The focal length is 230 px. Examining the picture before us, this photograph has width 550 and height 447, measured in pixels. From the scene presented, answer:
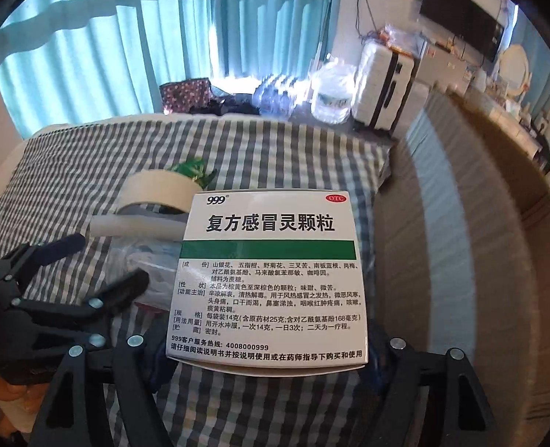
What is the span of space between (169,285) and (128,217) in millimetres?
63

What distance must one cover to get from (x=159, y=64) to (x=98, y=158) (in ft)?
4.195

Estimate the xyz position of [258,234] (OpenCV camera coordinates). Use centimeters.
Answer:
(-0.7, 0.5, 9.5)

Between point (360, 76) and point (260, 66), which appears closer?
point (360, 76)

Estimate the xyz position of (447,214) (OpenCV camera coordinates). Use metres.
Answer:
(0.088, -0.006, 0.091)

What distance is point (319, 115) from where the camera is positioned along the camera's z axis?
1.427 metres

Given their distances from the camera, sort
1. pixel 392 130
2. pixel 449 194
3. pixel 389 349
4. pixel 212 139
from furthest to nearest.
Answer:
pixel 392 130
pixel 212 139
pixel 449 194
pixel 389 349

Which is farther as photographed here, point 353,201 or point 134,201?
point 353,201

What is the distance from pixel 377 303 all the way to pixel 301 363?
0.341 feet

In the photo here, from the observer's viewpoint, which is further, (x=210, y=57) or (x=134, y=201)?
(x=210, y=57)

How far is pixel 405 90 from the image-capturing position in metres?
1.083

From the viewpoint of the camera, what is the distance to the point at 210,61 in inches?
58.72

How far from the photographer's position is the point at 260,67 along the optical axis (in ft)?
5.226

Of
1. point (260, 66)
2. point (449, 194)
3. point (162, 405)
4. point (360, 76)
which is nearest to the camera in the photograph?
point (449, 194)

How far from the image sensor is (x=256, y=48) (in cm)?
144.4

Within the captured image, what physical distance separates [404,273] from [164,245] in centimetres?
16.8

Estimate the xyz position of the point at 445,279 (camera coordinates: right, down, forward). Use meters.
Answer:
(0.082, 0.025, 0.083)

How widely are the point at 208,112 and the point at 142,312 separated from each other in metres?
1.317

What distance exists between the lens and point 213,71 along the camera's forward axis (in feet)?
5.224

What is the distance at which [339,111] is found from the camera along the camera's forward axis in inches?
53.55

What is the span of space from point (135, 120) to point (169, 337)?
1.171ft

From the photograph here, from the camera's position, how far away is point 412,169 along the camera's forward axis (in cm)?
13.1

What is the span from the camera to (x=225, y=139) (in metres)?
0.278
